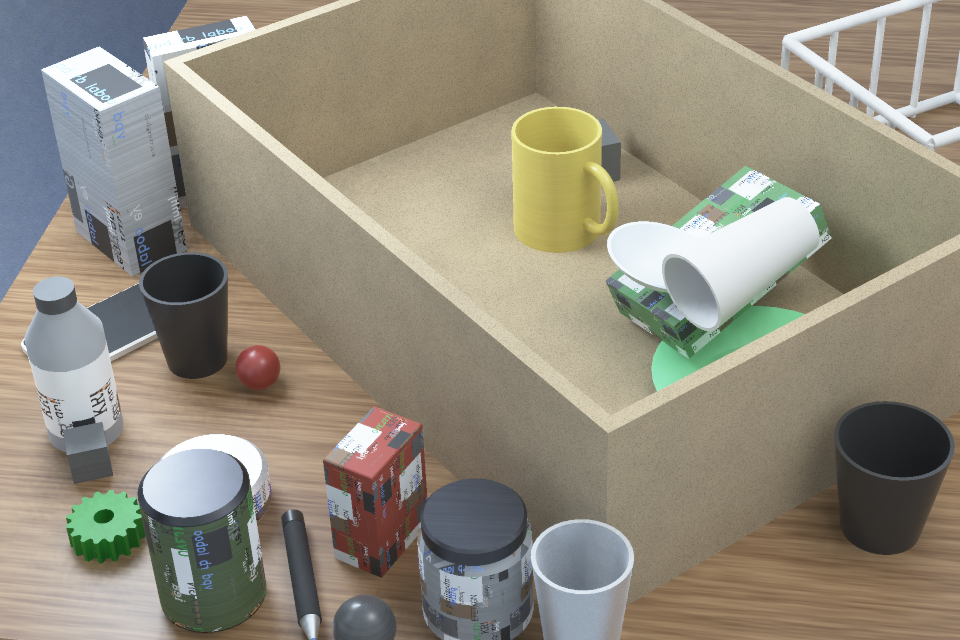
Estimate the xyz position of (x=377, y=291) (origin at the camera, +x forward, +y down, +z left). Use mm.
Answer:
(1263, -21, 76)

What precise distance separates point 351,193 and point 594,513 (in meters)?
0.562

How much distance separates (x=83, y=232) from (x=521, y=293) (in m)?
0.407

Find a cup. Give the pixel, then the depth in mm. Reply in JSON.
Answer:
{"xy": [190, 323], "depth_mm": 1333}

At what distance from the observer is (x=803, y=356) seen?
3.758 feet

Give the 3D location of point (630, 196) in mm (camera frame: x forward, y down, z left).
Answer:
(1560, -114, -138)

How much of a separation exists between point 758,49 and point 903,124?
395mm

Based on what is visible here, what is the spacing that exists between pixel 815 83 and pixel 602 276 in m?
0.259

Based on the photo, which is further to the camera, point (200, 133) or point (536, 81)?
point (536, 81)

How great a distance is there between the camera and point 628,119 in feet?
5.243

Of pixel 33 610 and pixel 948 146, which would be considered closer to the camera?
pixel 33 610

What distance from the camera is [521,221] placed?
4.902 ft

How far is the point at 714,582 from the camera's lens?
1.183m

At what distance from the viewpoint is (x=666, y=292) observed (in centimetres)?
134.9

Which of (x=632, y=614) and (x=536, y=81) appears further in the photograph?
(x=536, y=81)

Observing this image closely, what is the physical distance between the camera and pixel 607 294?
144.4 centimetres

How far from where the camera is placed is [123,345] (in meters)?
1.401

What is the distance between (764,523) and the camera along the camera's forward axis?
1.225 m
